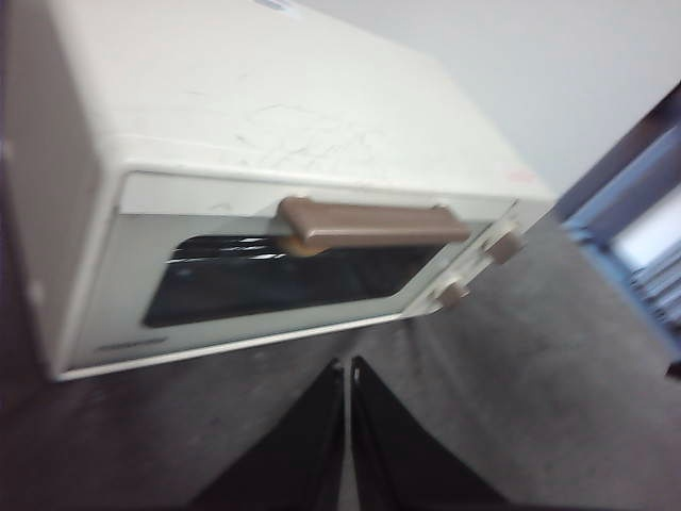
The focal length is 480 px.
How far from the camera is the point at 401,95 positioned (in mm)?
380

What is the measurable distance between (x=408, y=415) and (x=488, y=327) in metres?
0.562

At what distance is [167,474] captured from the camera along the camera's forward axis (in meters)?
0.310

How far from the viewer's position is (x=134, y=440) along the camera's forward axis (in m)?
0.313

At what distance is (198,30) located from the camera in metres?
0.274

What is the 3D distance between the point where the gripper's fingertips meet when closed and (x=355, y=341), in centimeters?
34.9

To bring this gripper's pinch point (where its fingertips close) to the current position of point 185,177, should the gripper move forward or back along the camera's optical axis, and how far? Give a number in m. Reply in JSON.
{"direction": "forward", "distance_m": 0.068}

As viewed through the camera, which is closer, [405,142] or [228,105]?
[228,105]

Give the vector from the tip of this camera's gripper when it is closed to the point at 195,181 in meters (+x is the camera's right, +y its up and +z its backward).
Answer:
(-0.065, 0.058, -0.072)

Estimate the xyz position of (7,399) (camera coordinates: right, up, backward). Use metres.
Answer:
(-0.205, -0.086, -0.291)

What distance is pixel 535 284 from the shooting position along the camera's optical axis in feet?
2.517

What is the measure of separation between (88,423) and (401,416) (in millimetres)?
288

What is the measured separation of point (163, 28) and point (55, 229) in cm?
11.8

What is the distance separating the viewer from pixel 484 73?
37.98 inches

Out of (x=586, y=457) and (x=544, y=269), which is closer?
(x=586, y=457)

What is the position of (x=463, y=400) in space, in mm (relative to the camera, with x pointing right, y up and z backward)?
(119, -150, -501)

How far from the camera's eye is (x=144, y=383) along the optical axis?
1.116 feet

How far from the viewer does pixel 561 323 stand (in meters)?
0.728

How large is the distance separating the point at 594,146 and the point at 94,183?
1.496 m

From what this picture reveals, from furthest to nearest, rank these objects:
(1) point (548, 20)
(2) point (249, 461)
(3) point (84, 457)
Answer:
(1) point (548, 20)
(3) point (84, 457)
(2) point (249, 461)

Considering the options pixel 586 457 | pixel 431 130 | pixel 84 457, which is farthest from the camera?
pixel 586 457

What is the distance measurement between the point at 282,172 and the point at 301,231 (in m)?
0.029

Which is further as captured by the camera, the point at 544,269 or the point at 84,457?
the point at 544,269

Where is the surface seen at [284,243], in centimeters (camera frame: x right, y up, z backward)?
(-3.8, 0.8, -28.5)

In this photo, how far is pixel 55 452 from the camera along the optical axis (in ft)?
0.939

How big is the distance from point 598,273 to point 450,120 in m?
0.688

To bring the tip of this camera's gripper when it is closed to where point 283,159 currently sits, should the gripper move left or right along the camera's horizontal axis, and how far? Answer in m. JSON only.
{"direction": "left", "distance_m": 0.032}
